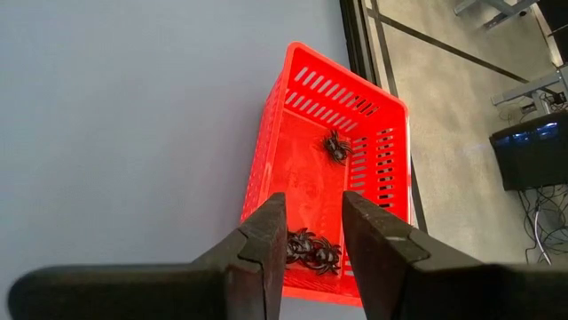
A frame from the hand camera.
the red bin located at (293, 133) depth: 0.238 metres.
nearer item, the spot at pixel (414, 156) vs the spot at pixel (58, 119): The spot at pixel (58, 119).
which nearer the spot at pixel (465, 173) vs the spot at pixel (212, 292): The spot at pixel (212, 292).
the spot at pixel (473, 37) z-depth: 2.583 metres.
